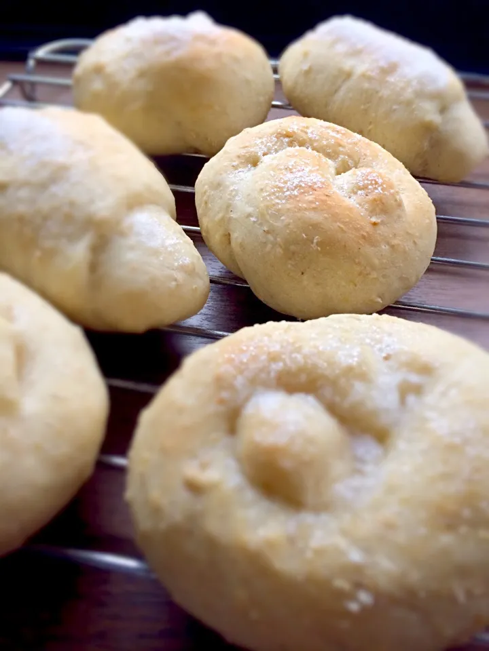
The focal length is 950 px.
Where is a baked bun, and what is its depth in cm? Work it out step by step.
Pixel: (316, 218)
Endpoints: (200, 175), (428, 261)
Span in the image = √((428 - 200)² + (261 - 175)²) = 244 px
Actual span ≈ 7.5 cm
Depth = focal length · actual span / span in the image = 950 · 7.5 / 244 = 29.2 cm
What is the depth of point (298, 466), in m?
0.220
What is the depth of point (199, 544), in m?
0.221
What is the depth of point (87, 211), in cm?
26.8
